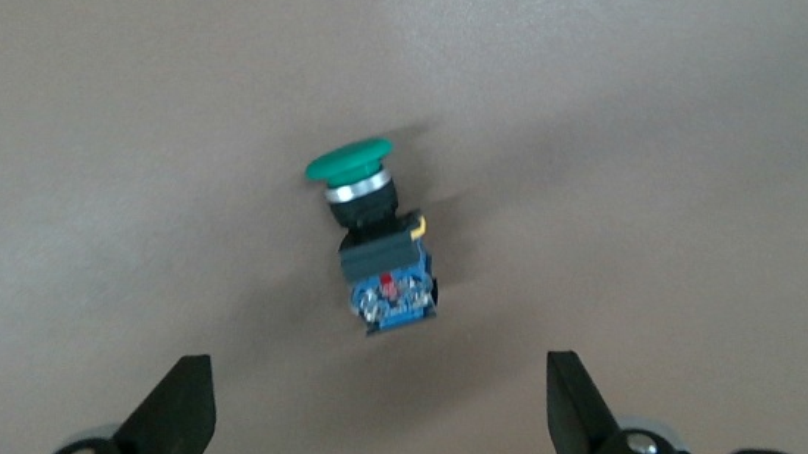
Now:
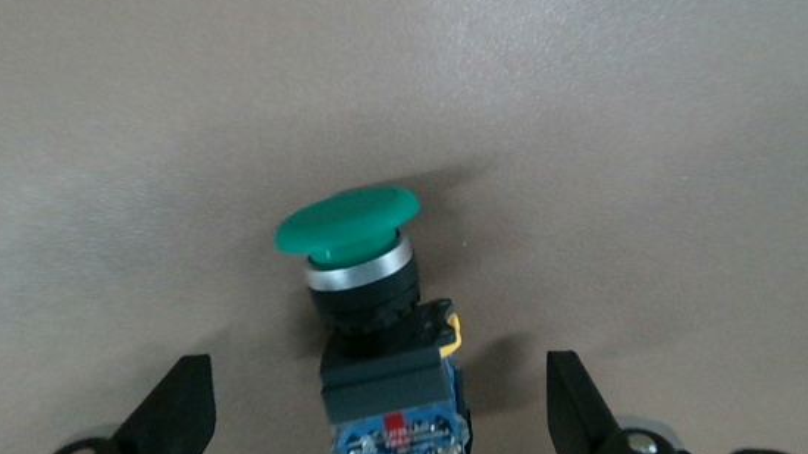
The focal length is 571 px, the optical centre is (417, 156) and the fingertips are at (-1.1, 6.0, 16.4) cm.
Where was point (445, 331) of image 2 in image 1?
[414, 222]
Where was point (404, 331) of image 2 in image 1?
[388, 223]
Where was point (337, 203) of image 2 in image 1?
[341, 150]
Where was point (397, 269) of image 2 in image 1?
[381, 186]
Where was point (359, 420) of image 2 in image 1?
[364, 280]
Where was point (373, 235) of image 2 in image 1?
[364, 164]
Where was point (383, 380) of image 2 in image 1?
[377, 253]
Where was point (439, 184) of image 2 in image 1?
[407, 135]
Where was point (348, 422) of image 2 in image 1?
[358, 281]
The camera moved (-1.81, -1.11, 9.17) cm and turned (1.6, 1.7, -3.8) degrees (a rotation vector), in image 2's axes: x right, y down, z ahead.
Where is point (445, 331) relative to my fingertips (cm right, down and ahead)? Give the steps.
Same point in image 1: (414, 222)
Lens distortion: small
Without the rotation = (414, 222) rotated by (-1.6, -1.7, 3.8) degrees = (392, 237)
Parallax in y = 237 - 331 = -94 px
Pixels from centre = 237 - 156 = 81 px
Depth = (focal length × move down - pixels from centre × move ahead) / parallax = (571 × (-1.11) - 81 × 9.17) / (-94) = (-633.81 - 742.77) / (-94) = -1376.58 / (-94) = 14.6 cm
Right of the camera = (x - centre x) × depth / focal length = (445 - 417) × 14.6 / 571 = 0.7 cm
Down from the camera = (y - centre y) × depth / focal length = (331 - 156) × 14.6 / 571 = 4.5 cm
Offset = (right, down, depth) - fingertips = (0.7, 4.5, 14.6) - (-1.1, 6.0, 16.4) = (1.8, -1.5, -1.8) cm
Would the fingertips close on that exact spot? maybe
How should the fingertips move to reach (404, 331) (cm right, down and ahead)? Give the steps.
Same point in image 1: (388, 223)
Lens distortion: small
Without the rotation = (388, 223) rotated by (-1.6, -1.7, 3.8) degrees = (366, 237)
Parallax in y = 237 - 331 = -94 px
Pixels from centre = 237 - 156 = 81 px
Depth = (focal length × move down - pixels from centre × move ahead) / parallax = (571 × (-1.11) - 81 × 9.17) / (-94) = (-633.81 - 742.77) / (-94) = -1376.58 / (-94) = 14.6 cm
Right of the camera = (x - centre x) × depth / focal length = (404 - 417) × 14.6 / 571 = -0.3 cm
Down from the camera = (y - centre y) × depth / focal length = (331 - 156) × 14.6 / 571 = 4.5 cm
Offset = (right, down, depth) - fingertips = (-0.3, 4.5, 14.6) - (-1.1, 6.0, 16.4) = (0.8, -1.5, -1.8) cm
Would the fingertips close on that exact spot? maybe
